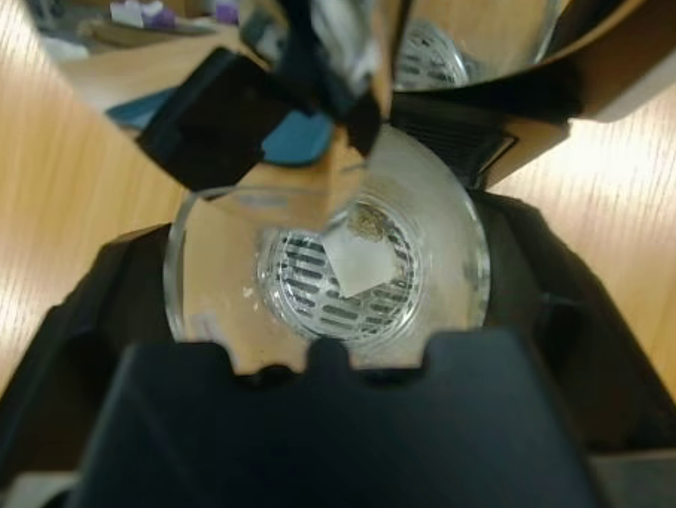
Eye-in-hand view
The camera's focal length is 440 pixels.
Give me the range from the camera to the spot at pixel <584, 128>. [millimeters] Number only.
195
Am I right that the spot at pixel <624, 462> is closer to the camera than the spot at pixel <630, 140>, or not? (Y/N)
Y
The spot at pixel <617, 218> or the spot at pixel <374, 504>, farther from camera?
spot at pixel <617, 218>
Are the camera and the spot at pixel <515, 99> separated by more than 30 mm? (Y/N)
Y
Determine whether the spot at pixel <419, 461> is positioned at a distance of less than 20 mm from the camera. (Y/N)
N
